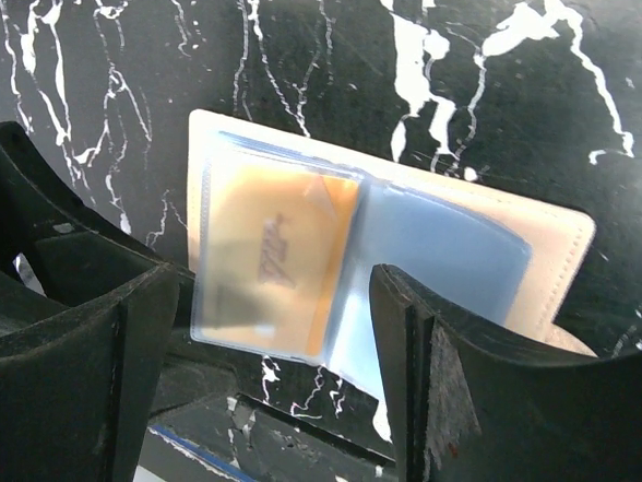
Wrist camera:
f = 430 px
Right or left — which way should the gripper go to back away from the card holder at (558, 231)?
Left.
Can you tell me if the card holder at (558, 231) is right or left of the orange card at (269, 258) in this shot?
Right.
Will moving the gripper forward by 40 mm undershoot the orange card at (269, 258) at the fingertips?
No.
